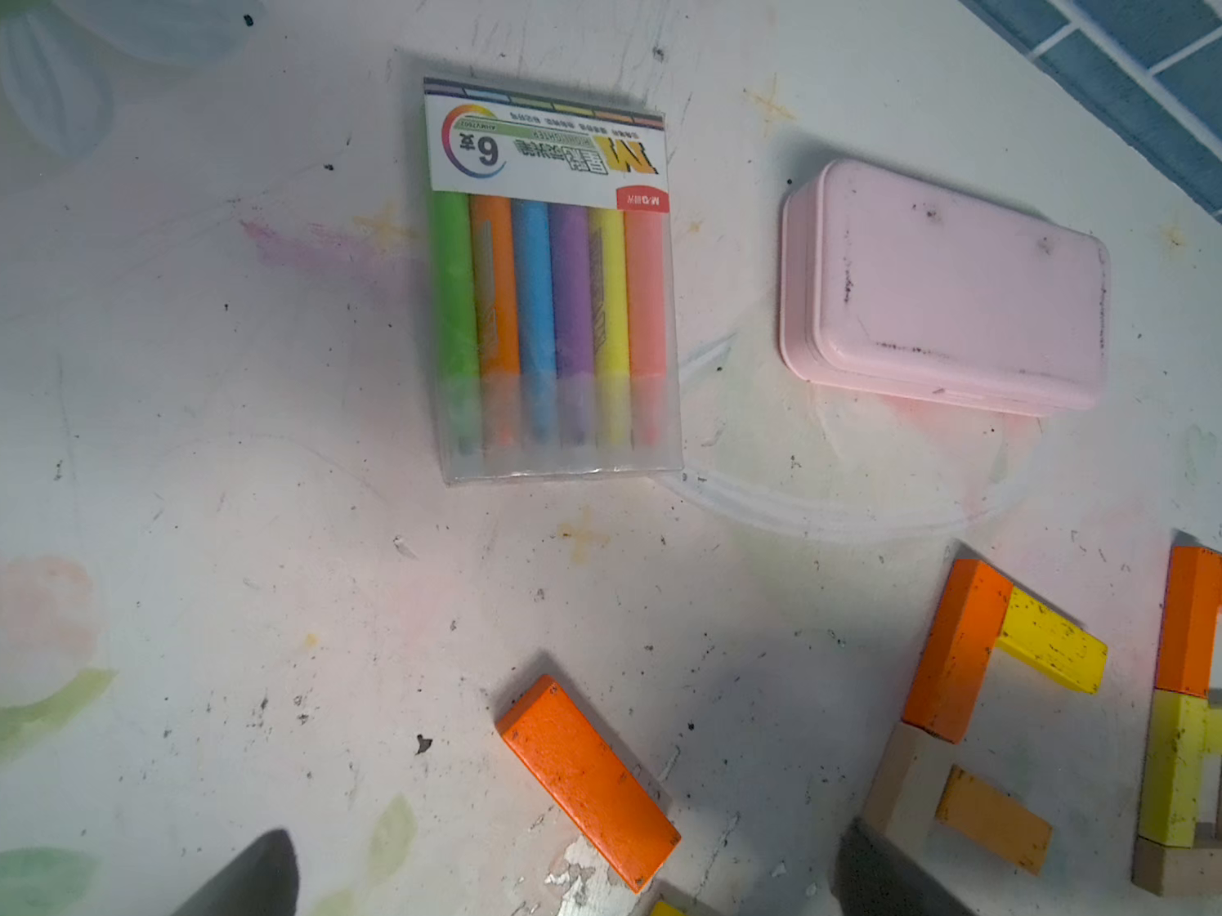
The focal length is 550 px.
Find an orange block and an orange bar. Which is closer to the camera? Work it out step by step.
Orange block: at (575, 764), depth ≈ 21.8 cm
Orange bar: at (1196, 574), depth ≈ 35.3 cm
Compare the depths: 21.8 < 35.3
Closer to the camera: orange block
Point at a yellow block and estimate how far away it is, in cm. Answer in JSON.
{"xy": [1037, 635], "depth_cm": 30.2}
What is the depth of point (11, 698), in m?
0.17
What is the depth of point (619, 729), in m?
0.24
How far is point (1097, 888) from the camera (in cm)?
34.2
